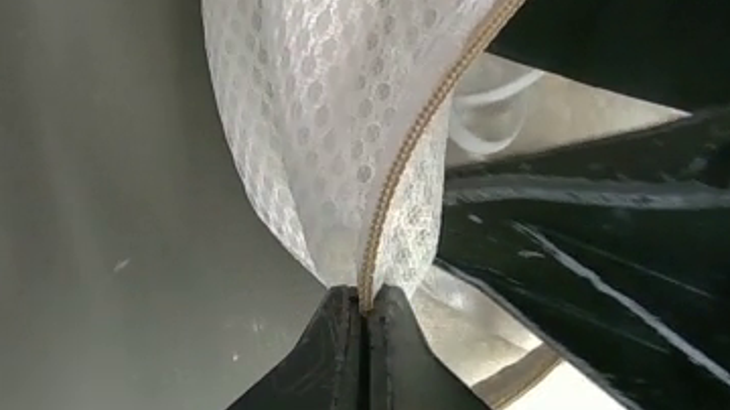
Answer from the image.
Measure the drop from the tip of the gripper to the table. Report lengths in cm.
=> 6.8
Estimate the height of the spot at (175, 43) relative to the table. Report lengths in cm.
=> 0.0
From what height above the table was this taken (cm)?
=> 19.5
